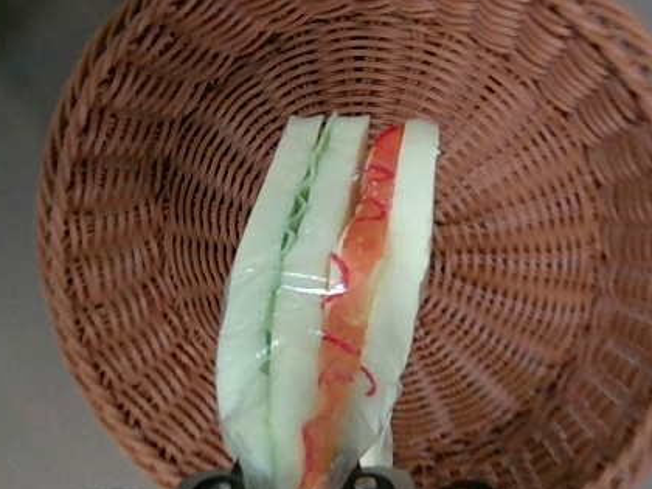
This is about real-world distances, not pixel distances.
Kindly provide the distance between pixel (236, 193) and pixel (197, 416). Round it. Say it as you would aloud.
Twelve centimetres.
Please tell me the depth of pixel (452, 165) as seen from the camera. Round it. Say it as you would aloud.
Twenty-seven centimetres.
Work out how far pixel (56, 22) is from pixel (452, 165). Round it. Say it as you would aloud.
Twenty-one centimetres.
Estimate the camera's range to pixel (458, 354). Round it. Say it as you would aloud.
Twenty-nine centimetres.
What's the depth to pixel (236, 193)? Round it. Say it as you would aloud.
Thirty centimetres.
How far is pixel (197, 416) from where the picture was taken? Round it. Say it as you would aloud.
Thirty-two centimetres.
